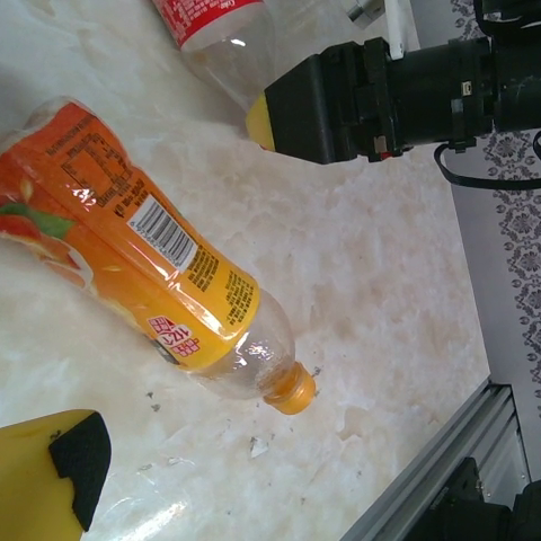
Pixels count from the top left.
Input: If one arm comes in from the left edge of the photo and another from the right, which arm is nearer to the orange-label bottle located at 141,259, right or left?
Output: Left
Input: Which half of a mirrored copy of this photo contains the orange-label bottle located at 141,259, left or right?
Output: Right
